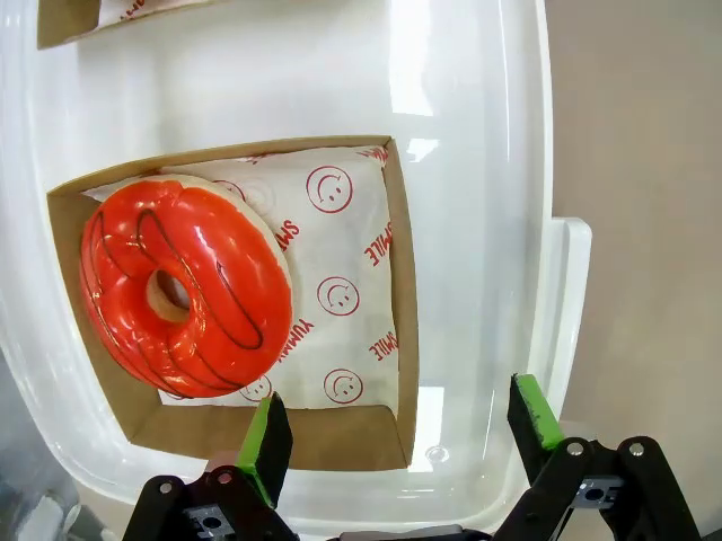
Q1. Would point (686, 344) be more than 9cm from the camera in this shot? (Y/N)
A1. Y.

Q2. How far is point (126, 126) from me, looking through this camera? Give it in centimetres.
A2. The depth is 14.8cm.

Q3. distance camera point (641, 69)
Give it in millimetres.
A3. Close to 127mm.

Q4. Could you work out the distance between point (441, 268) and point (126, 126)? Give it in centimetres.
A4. It's about 14.6cm.

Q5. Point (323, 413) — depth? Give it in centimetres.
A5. Somewhere near 18.3cm.

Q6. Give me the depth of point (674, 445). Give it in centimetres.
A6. 19.4cm.

